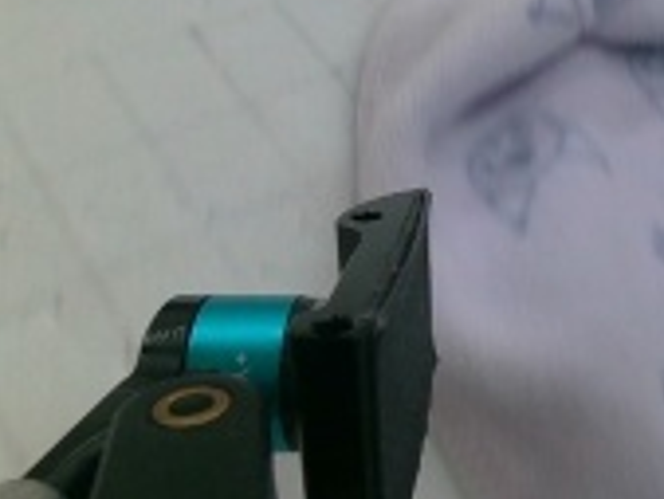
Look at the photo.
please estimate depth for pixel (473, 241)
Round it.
about 15 cm
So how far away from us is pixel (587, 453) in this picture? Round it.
about 13 cm
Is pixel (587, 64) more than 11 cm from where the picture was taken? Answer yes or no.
yes
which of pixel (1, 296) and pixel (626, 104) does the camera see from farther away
pixel (626, 104)
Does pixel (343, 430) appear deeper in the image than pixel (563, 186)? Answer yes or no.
no
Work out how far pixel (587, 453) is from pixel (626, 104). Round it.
about 8 cm
